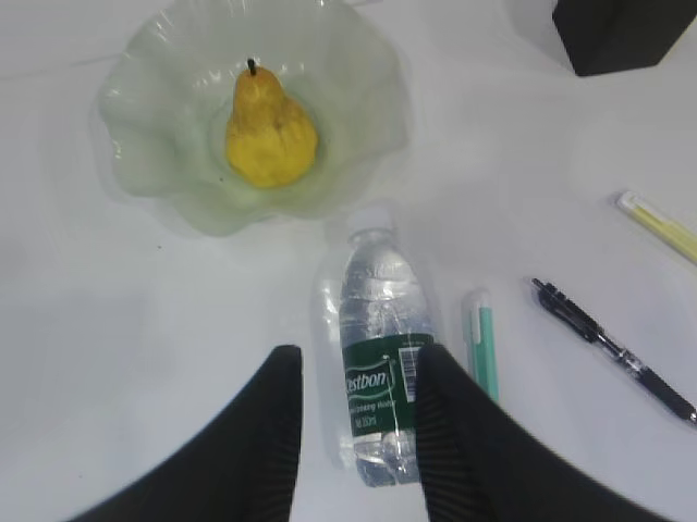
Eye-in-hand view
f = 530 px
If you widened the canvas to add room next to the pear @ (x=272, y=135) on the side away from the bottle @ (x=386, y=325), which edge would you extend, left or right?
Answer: left
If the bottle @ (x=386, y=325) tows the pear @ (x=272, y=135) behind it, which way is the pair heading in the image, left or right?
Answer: right
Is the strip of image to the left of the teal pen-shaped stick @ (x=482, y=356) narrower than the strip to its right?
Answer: no
